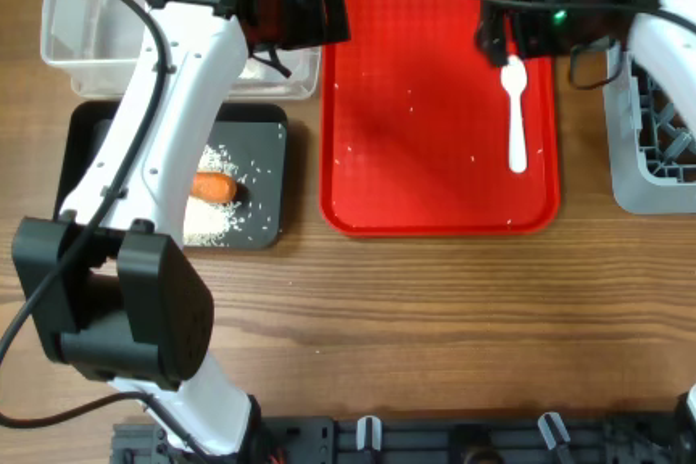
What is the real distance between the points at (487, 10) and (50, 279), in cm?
44.6
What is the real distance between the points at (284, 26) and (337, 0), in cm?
7.8
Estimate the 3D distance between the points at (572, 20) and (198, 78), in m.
0.338
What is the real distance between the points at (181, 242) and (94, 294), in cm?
6.5
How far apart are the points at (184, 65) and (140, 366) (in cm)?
19.9
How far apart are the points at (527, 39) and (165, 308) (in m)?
0.416
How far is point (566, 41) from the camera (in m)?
0.691
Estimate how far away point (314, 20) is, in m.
0.717
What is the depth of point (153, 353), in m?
0.463
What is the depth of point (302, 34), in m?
0.720
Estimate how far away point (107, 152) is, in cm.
46.3
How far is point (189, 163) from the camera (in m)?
0.493
